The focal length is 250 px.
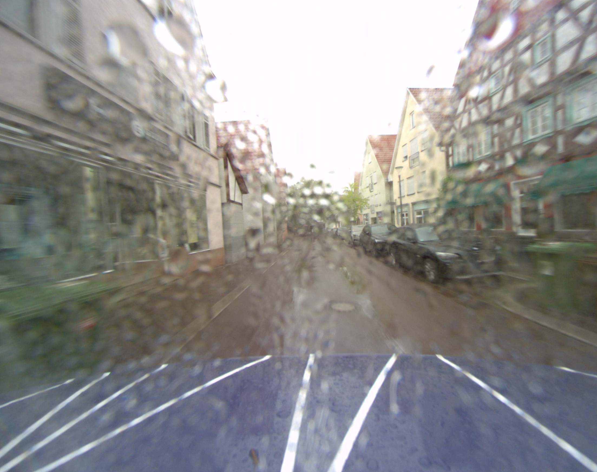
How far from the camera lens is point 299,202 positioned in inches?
1962

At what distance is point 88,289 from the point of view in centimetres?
483

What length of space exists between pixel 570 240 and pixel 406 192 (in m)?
13.0

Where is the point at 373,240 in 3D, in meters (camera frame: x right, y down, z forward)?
(3.75, 0.20, 12.06)

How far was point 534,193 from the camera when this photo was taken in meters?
7.92

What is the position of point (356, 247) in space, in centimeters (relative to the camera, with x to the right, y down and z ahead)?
(440, 82, 1808)

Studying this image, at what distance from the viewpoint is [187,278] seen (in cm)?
812

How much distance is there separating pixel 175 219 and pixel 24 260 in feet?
15.2

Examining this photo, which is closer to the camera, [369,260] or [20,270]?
[20,270]

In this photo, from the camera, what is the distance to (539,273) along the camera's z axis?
368 centimetres

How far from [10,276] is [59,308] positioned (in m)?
3.85

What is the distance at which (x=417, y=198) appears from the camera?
60.5 ft

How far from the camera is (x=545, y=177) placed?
321 inches

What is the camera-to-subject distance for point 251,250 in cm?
1575

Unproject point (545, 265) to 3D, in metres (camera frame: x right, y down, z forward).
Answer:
(3.84, 0.46, 3.59)

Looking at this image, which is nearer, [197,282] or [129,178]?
[129,178]

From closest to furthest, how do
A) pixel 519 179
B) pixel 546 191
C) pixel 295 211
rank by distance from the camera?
pixel 546 191 → pixel 519 179 → pixel 295 211

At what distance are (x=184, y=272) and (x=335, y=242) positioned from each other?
17530 millimetres

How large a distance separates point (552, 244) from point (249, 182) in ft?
54.3

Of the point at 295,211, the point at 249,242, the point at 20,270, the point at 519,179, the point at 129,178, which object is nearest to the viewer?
the point at 20,270

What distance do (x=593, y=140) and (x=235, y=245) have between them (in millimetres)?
13431

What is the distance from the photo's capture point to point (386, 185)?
26.6 meters
